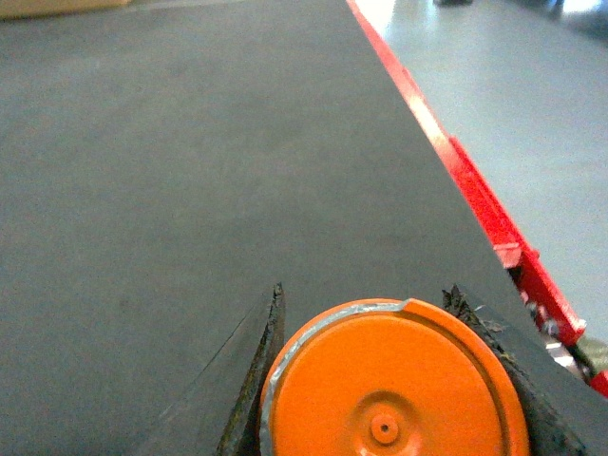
Seen from the camera, the orange cap @ x=394, y=385 lies at a depth of 6.6 centimeters.
Out of point x=295, y=224 and point x=454, y=440, the one further from the camera is point x=295, y=224.
Looking at point x=170, y=69 and point x=531, y=408, what sits nearer the lens is point x=531, y=408.
The camera sees point x=434, y=351 at a depth of 6.7 centimeters.
